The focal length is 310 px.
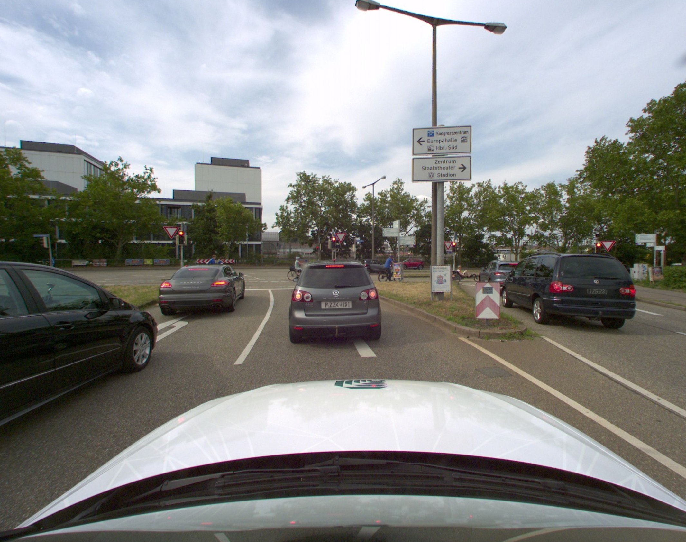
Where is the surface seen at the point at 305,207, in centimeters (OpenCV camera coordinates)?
(-514, -871, 4327)

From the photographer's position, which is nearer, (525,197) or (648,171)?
(648,171)

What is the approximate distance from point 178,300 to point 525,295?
904cm

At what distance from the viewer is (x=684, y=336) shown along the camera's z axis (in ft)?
20.5

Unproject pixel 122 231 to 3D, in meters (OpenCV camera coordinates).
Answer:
(-26.21, -4.74, 38.20)

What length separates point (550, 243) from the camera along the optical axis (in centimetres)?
5792

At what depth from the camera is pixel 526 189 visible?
164 feet

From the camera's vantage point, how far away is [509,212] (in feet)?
176

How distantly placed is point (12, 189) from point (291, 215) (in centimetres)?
3064

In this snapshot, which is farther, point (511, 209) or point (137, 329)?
point (511, 209)

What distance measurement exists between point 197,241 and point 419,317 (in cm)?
3917

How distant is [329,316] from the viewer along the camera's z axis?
5.47m

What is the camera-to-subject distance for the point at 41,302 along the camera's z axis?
3.16m

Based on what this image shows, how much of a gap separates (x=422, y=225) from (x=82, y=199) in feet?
142

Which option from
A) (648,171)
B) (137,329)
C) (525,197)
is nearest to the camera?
(137,329)

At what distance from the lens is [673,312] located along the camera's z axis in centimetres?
985

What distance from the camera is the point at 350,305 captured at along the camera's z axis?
5.74 m

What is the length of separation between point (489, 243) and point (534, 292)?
4838cm

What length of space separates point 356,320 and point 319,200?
3974cm

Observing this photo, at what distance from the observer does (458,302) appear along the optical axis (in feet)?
31.1

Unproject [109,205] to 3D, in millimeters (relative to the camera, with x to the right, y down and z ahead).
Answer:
(-25404, -7060, 34946)

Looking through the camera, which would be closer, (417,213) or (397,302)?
(397,302)

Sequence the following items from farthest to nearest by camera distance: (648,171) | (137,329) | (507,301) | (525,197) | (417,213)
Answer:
(525,197), (417,213), (648,171), (507,301), (137,329)
